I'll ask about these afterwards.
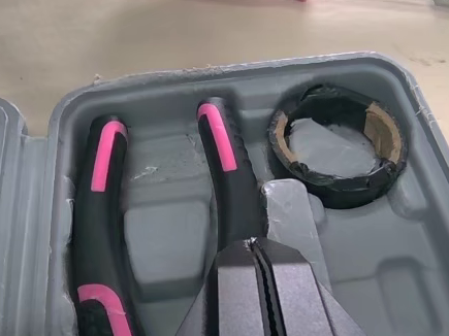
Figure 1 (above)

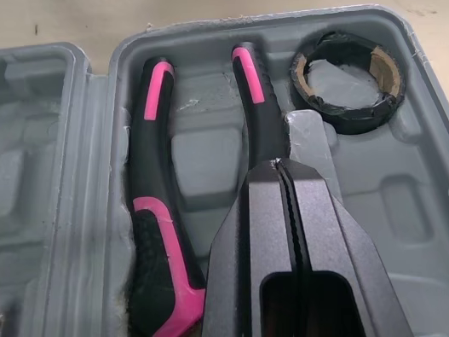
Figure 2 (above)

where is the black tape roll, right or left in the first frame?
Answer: Right.
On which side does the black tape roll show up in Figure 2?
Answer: Right.
